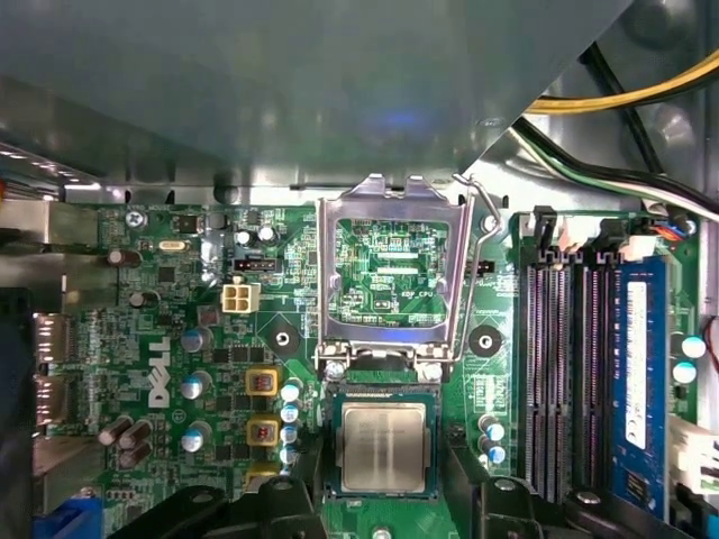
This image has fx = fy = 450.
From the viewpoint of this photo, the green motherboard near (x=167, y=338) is 6.5in away.
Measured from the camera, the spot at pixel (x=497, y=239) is 6.5in away.
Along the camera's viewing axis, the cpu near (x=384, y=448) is 6.2in out.
